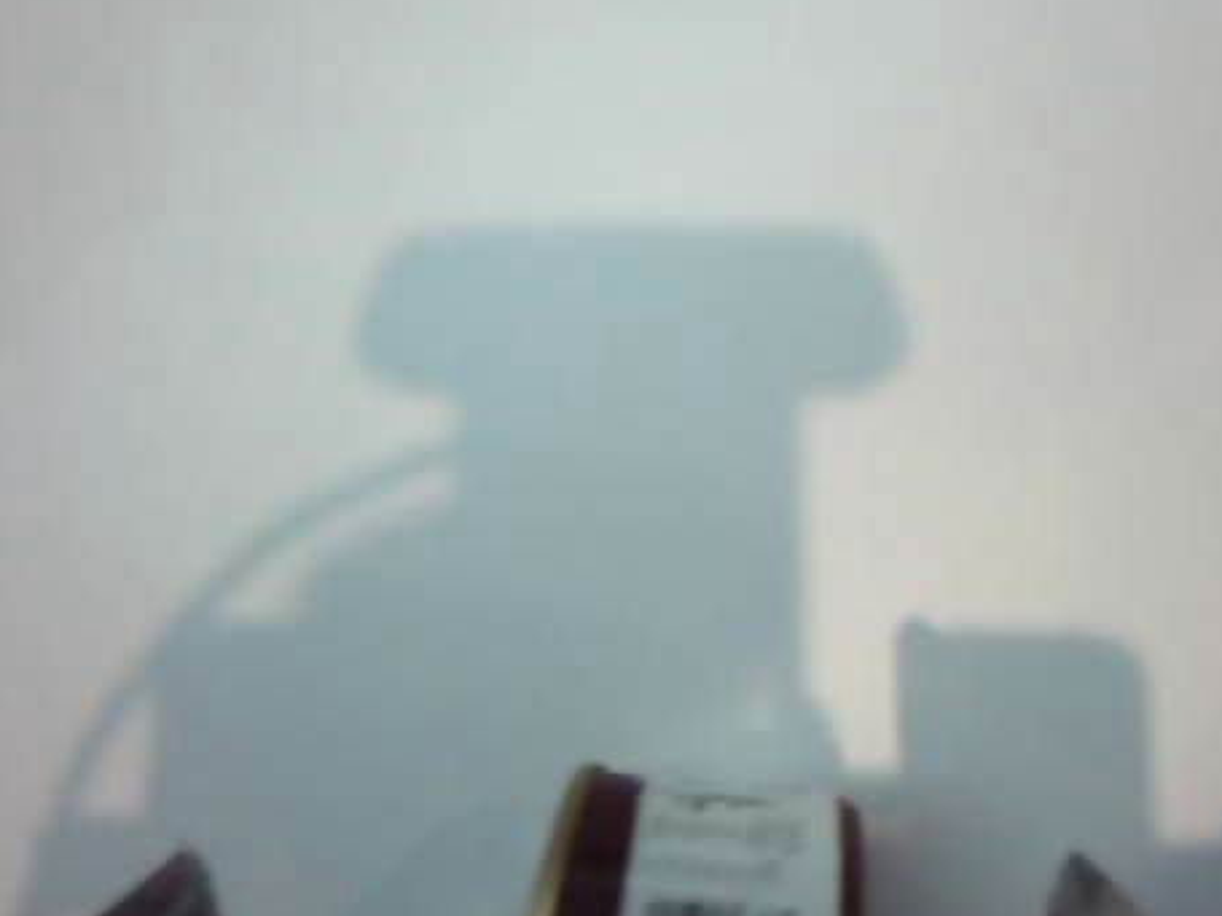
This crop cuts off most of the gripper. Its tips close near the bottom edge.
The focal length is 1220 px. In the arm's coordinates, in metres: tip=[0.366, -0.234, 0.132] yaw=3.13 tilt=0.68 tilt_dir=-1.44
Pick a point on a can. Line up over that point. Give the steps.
Can: at (699, 906)
Where the gripper would land: (714, 802)
Error right in the image ≈ 0.000 m
Error up in the image ≈ -0.009 m
Image right, in the arm's axes = (cos(yaw), sin(yaw)) = (cos(3.13), sin(3.13)) = (-1.000, 0.012)
Image up, in the arm's axes = (-sin(yaw), cos(yaw)) = (-0.012, -1.000)
Move = error right · image right + error up · image up = 0.000 · (-1.000, 0.012) + (-0.009) · (-0.012, -1.000) = (0.000, 0.009) m
New position = tip + move = (0.366, -0.234) + (0.000, 0.009) = (0.366, -0.225) m
Distance to move = √(0.000² + 0.009²) = 0.009 m
Lined up before the move (within 0.02 m)? 0.009 < 0.02, so yes
